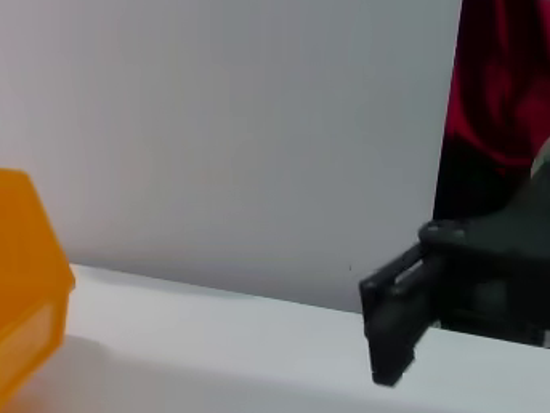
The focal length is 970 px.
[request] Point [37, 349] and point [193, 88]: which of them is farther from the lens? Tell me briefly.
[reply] That would be point [193, 88].
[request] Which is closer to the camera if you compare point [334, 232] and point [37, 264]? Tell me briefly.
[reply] Looks like point [37, 264].
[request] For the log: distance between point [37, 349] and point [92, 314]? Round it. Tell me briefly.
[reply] I'd say 0.18 metres.
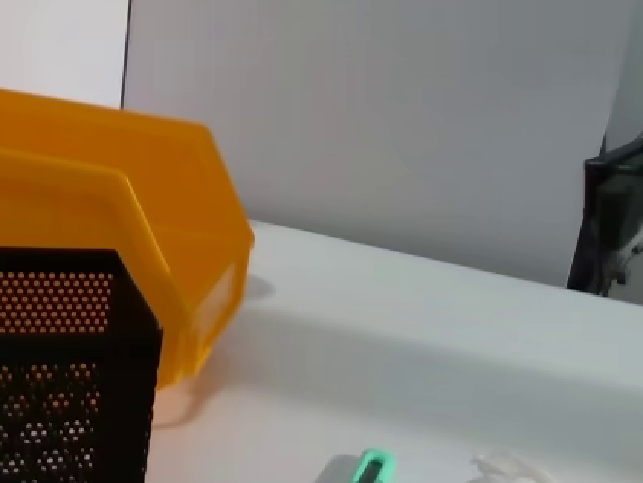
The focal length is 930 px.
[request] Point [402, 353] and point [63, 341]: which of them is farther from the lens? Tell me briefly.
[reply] That would be point [402, 353].
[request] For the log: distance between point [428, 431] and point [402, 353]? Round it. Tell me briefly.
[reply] I'd say 0.09 metres.
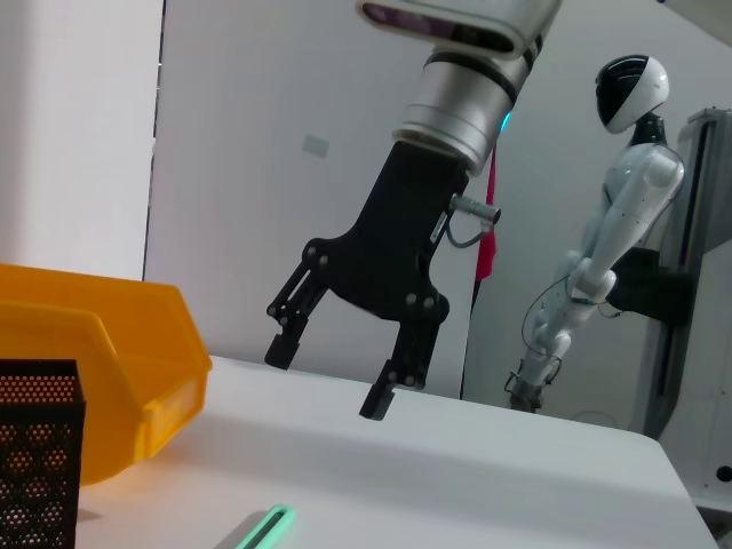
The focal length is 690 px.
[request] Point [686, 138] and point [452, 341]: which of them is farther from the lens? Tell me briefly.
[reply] That would be point [686, 138].
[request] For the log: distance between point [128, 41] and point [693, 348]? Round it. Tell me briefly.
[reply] I'd say 1.57 metres.
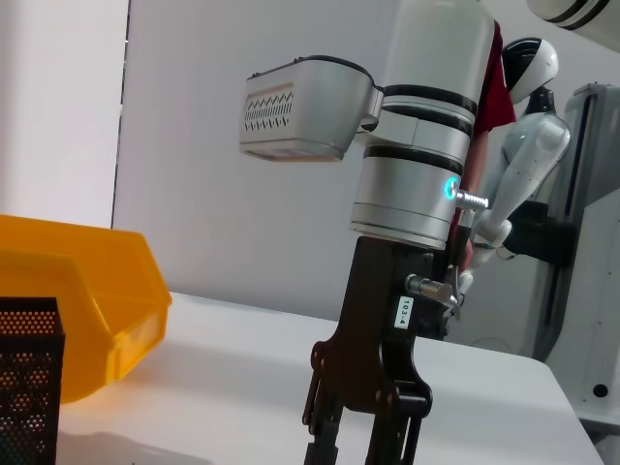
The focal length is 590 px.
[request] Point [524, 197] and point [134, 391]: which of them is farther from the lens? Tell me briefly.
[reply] That would be point [524, 197].
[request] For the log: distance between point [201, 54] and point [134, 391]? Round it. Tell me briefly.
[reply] I'd say 0.48 metres.
